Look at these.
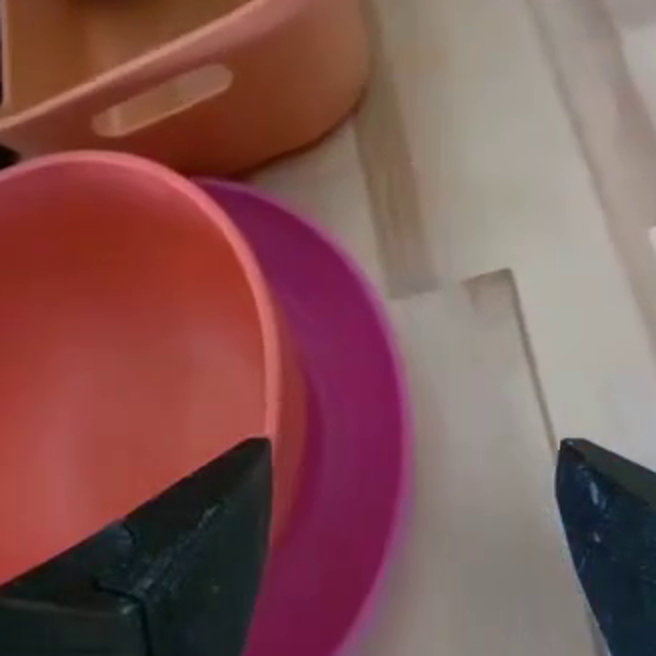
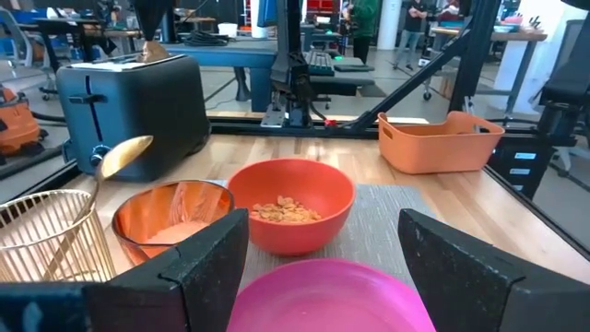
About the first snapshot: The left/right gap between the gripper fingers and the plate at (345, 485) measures 1.4 centimetres left.
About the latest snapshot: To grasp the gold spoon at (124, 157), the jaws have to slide left.
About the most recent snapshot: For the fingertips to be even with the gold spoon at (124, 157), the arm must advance 11.1 centimetres.
